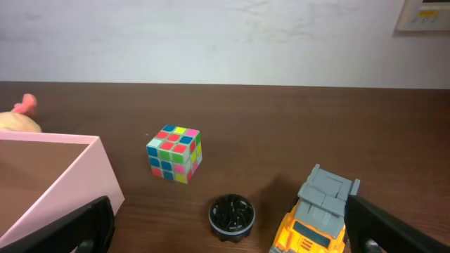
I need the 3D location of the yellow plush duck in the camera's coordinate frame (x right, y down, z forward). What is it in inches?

(-13.5, -0.2, 14.7)

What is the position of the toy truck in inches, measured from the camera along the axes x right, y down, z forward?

(3.0, 3.5, 7.8)

